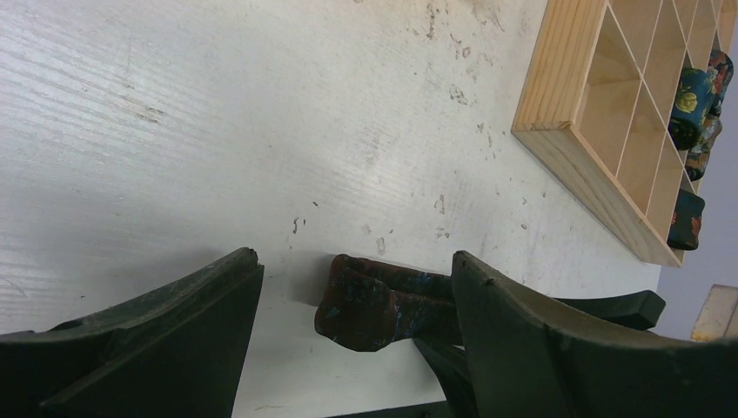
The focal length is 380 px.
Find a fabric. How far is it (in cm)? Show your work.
Position in the image: (690, 204)
Edges: (682, 249), (691, 193)
Span in the image = √((691 − 682)² + (249 − 193)²) = 57 px
True span ≈ 7.7 cm
Depth = focal length × true span ÷ span in the image = 380 × 7.7 ÷ 57 = 51.3 cm
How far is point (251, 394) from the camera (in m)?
0.19
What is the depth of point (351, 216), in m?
0.22
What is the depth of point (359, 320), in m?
0.18
